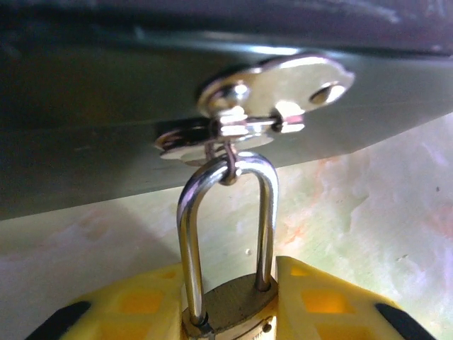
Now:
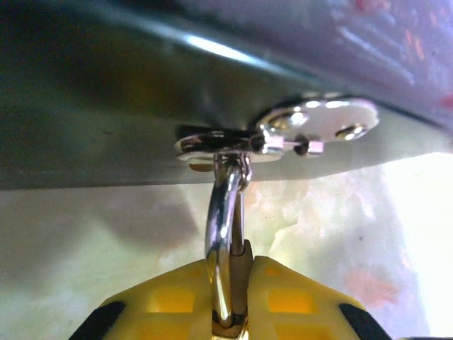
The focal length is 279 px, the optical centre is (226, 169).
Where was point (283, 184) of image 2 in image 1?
[345, 163]
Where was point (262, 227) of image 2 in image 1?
[336, 212]
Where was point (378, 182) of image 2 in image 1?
[442, 123]
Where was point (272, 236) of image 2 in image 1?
[348, 217]
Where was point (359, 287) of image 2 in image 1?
[449, 239]
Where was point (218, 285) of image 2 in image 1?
moved
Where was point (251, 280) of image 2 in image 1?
on the gripper
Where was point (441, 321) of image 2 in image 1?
out of view
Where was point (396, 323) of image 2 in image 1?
out of view
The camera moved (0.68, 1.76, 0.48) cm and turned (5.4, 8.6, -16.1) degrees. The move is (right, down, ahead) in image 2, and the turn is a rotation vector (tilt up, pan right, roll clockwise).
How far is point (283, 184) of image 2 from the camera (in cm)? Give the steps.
Match in image 1: (345, 163)
Lens distortion: small
Corrected for the turn = (345, 163) rotated by (-5.4, -8.6, 16.1) degrees = (293, 215)
Shift in y = 215 − 184 = 31 px
Pixels from centre = 215 − 169 = 46 px
Depth = (focal length × move down − pixels from centre × move ahead) / shift = (279 × 1.76 − 46 × 0.48) / 31 = (491.04 − 22.08) / 31 = 468.96 / 31 = 15.1 cm
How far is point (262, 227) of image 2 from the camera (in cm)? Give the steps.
Match in image 1: (336, 212)
Lens distortion: small
Corrected for the turn = (336, 212) rotated by (-5.4, -8.6, 16.1) degrees = (273, 259)
Shift in y = 259 − 227 = 32 px
Pixels from centre = 259 − 169 = 90 px
Depth = (focal length × move down − pixels from centre × move ahead) / shift = (279 × 1.76 − 90 × 0.48) / 32 = (491.04 − 43.2) / 32 = 447.84 / 32 = 14.0 cm
